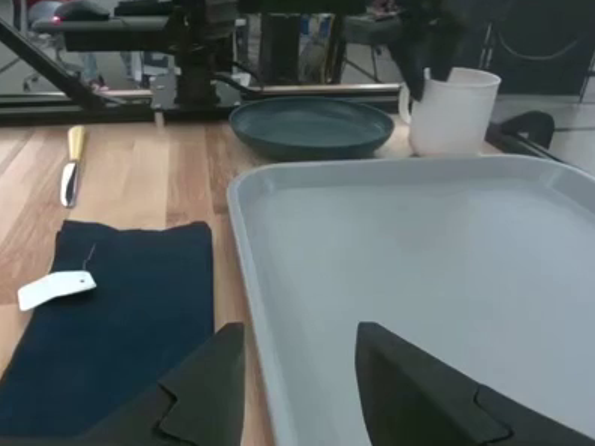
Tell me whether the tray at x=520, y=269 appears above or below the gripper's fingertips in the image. above
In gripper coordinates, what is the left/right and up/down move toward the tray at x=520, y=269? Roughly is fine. right: 193 mm, down: 85 mm
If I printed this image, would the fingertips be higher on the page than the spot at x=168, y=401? yes
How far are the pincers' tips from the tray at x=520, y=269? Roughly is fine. ~328 mm
